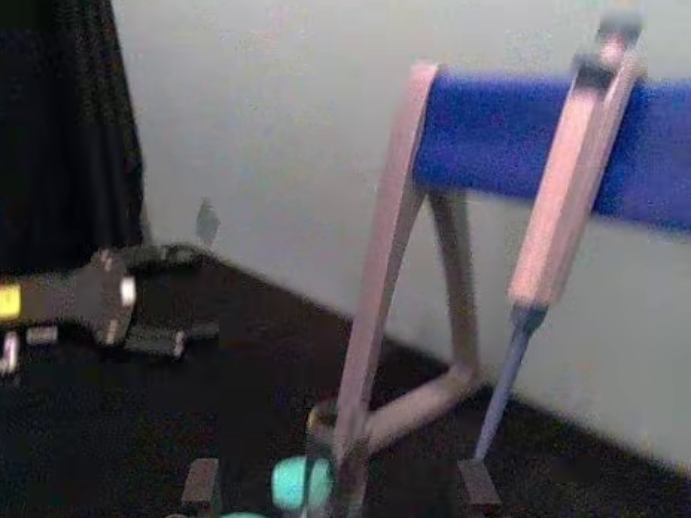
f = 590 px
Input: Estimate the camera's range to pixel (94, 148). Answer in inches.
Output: about 36.3 in
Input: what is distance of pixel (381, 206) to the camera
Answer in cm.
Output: about 40.0 cm
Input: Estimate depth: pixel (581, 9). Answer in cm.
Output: about 41.1 cm
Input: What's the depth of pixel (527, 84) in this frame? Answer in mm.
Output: about 335 mm
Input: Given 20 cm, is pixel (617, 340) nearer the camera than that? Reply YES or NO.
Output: NO
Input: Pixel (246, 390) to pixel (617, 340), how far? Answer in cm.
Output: about 30.6 cm
